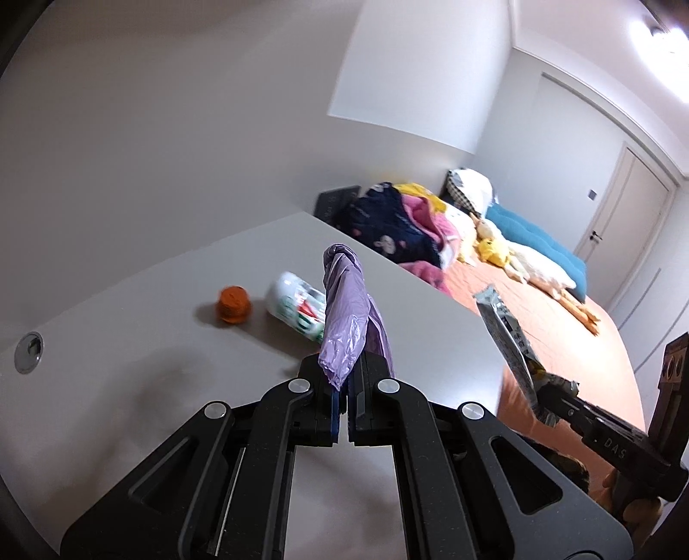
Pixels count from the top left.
| farther from viewpoint the surface at (225,268) vs the surface at (540,111) | The surface at (540,111) |
| farther from viewpoint the surface at (197,156) vs the surface at (514,202) | The surface at (514,202) |
| farther from viewpoint the surface at (141,381) vs the surface at (393,315) | The surface at (393,315) |
| camera range to the surface at (187,341) | 25.6 centimeters |
| straight-line distance the surface at (187,341) to the surface at (225,268) | 14.2 centimeters |
| real distance the surface at (514,202) to the surface at (197,156) | 295.4 centimeters |
| dist the surface at (393,315) to the surface at (540,111) | 303.6 centimeters |
